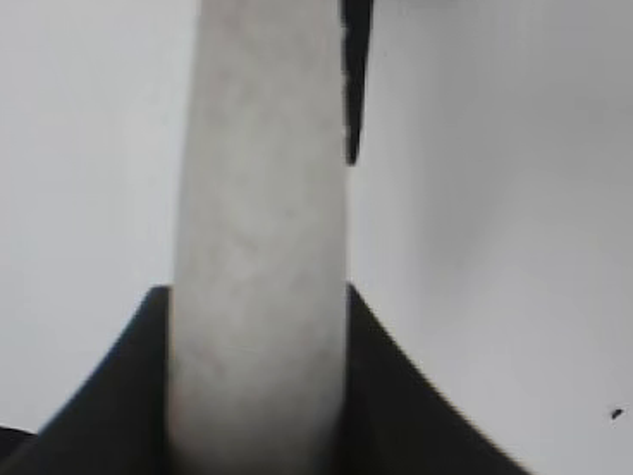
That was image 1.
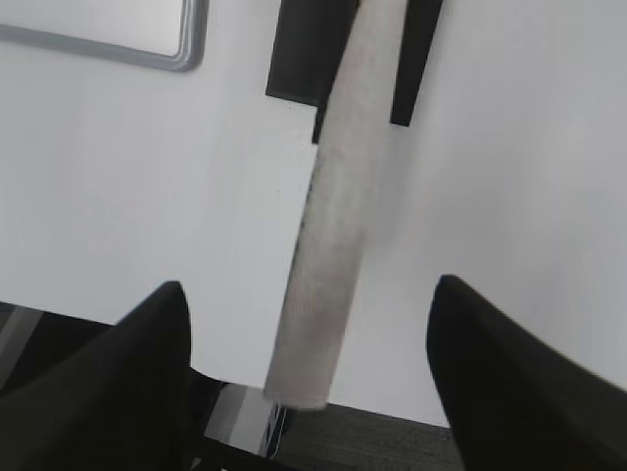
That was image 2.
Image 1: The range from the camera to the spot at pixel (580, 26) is 21.7 centimeters.
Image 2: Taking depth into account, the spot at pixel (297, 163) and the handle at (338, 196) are 14.9 centimeters apart.
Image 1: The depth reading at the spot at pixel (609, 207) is 24.3 centimeters.
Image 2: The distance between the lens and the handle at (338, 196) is 12.6 centimeters.
